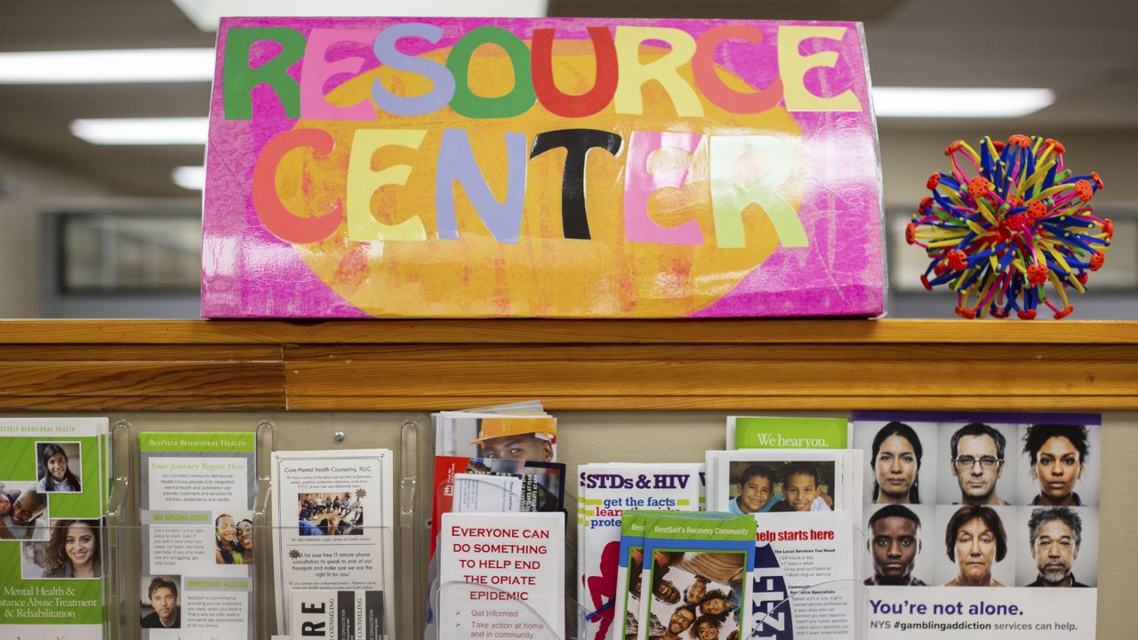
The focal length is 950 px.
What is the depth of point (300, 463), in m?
0.780
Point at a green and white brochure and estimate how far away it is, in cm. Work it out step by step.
Position in the image: (197, 534)
Edges: (195, 639), (197, 432)
Apparent size = sqrt((197 - 195)^2 + (639 - 432)^2) = 207 px
Actual size: about 17.2 cm
Depth = focal length * actual size / apparent size = 950 * 17.2 / 207 = 78.9 cm
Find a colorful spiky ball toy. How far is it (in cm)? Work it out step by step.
Position in the image: (1010, 227)
Edges: (907, 227), (1112, 229)
Apparent size = sqrt((1112 - 907)^2 + (229 - 227)^2) = 205 px
Actual size: about 17.1 cm
Depth = focal length * actual size / apparent size = 950 * 17.1 / 205 = 79.2 cm
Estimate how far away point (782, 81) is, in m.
0.811
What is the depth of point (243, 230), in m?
0.756
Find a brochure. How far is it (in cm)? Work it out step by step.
Position in the image: (981, 524)
Edges: (865, 494), (1097, 551)
Apparent size = sqrt((1097 - 865)^2 + (551 - 494)^2) = 239 px
Actual size: about 20.3 cm
Depth = focal length * actual size / apparent size = 950 * 20.3 / 239 = 80.7 cm
